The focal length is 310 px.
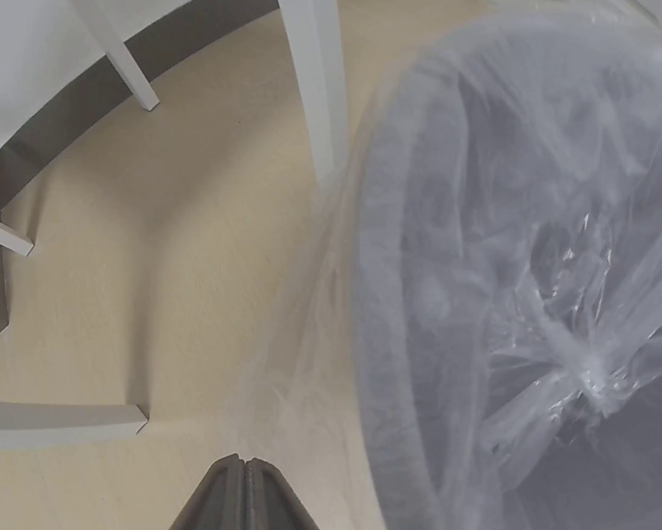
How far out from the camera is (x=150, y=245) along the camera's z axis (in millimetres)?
341

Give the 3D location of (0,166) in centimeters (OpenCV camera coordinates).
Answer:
(-58.3, -21.2, 35.5)

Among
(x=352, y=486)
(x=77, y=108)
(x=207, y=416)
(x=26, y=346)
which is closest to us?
(x=352, y=486)

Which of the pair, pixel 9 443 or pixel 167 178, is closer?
pixel 9 443

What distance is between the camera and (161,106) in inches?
17.56

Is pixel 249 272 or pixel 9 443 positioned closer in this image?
pixel 9 443

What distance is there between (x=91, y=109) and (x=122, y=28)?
0.16 meters

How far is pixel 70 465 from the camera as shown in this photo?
238mm

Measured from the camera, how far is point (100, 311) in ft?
1.02

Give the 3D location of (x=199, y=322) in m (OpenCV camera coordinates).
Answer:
(-0.137, 0.060, 0.302)

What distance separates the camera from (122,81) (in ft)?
1.43

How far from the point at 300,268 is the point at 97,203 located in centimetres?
33.3

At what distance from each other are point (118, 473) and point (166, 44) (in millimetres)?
679

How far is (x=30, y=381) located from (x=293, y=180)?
0.45 meters

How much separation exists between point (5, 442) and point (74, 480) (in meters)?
0.21

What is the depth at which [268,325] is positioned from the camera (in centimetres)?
29.7

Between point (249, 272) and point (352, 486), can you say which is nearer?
point (352, 486)

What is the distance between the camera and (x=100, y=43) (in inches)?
12.46

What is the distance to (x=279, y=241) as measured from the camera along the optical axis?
1.085ft

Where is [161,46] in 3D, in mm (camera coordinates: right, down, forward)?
(-274, -409, 446)

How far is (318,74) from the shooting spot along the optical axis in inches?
7.95

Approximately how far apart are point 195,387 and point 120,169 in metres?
0.35

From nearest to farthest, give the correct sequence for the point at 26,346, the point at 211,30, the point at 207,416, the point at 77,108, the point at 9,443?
the point at 9,443, the point at 207,416, the point at 26,346, the point at 77,108, the point at 211,30
